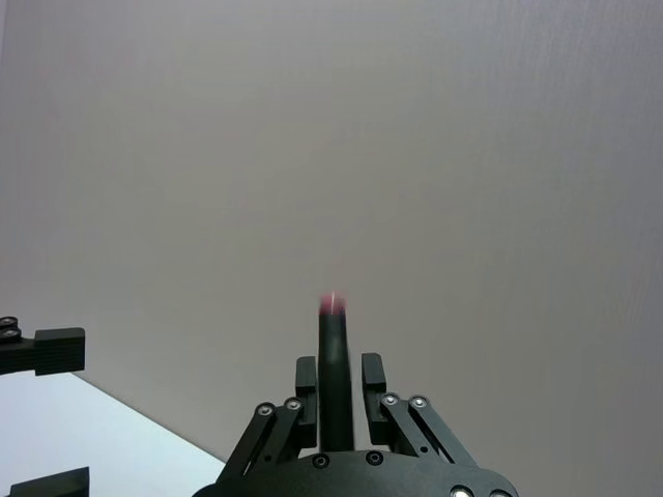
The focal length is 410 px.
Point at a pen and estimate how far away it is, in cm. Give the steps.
Position in the image: (334, 352)
Endpoints: (318, 373), (350, 372)
Size in pixels = sqrt((350 - 318)^2 + (373 - 372)^2) = 32 px
Real size: about 1.2 cm
Depth = focal length * real size / size in pixels = 410 * 1.2 / 32 = 15.4 cm
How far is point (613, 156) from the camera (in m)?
0.246
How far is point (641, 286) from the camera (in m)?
0.240
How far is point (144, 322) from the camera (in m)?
0.454
